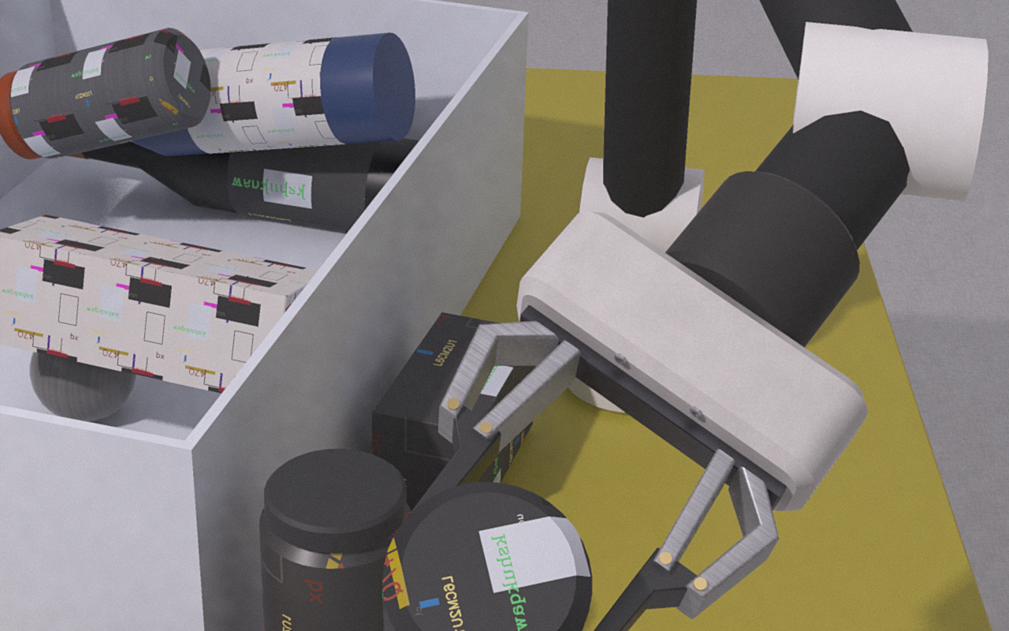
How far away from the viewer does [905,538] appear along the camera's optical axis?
3.395 ft

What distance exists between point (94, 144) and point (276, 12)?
201 millimetres

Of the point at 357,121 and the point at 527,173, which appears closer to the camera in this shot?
the point at 357,121

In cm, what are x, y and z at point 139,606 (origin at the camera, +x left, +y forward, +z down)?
(17.8, 84.9, 14.2)

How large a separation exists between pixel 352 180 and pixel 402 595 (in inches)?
29.69

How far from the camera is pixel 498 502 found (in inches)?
22.90

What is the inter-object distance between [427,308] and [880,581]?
0.345m

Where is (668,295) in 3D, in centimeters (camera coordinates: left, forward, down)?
(-6.1, 64.8, -0.7)

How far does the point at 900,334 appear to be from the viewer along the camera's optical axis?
99.37 inches

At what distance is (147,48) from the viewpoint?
1.176 m

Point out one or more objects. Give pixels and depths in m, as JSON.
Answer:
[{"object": "bottle", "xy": [300, 96], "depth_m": 1.213}, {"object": "box", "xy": [139, 300], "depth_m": 0.991}]

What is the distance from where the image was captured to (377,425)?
100.5 cm

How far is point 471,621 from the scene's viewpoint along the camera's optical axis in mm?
563

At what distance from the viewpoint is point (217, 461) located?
82.5cm

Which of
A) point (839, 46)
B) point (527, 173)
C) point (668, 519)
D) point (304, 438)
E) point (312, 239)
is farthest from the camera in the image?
point (527, 173)

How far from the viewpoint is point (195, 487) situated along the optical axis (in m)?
0.804

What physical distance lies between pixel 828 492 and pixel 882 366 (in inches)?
6.39

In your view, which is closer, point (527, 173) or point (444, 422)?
point (444, 422)
